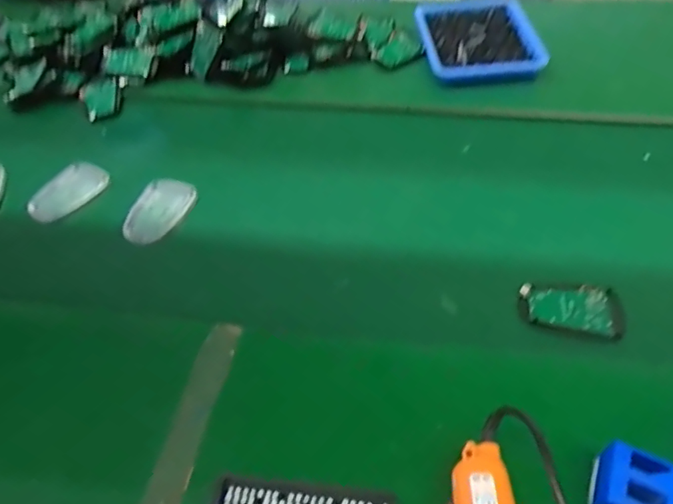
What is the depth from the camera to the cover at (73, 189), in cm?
68.7
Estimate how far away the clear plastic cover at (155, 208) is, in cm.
65.7
